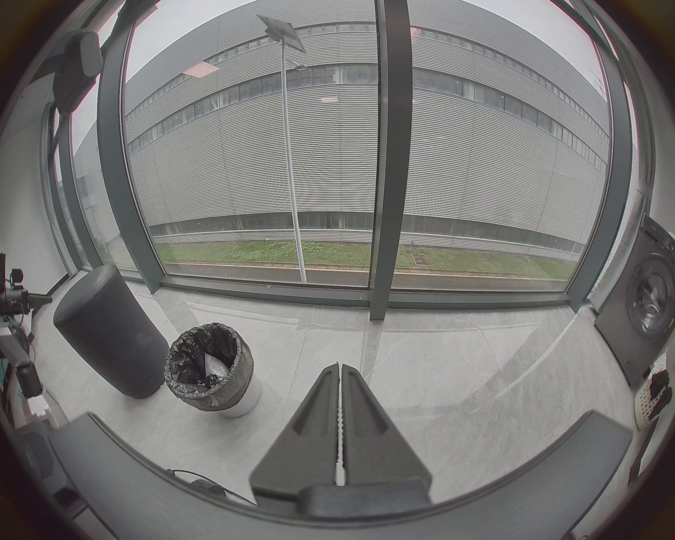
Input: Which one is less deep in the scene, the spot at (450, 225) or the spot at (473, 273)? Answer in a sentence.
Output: Out of the spot at (450, 225) and the spot at (473, 273), closest to the camera is the spot at (450, 225).
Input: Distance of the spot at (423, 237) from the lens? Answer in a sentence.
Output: In camera coordinates, the spot at (423, 237) has a depth of 72.5 cm.
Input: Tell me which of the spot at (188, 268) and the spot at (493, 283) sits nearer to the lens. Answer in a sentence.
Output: Between the spot at (493, 283) and the spot at (188, 268), the nearer to the camera turns out to be the spot at (493, 283).
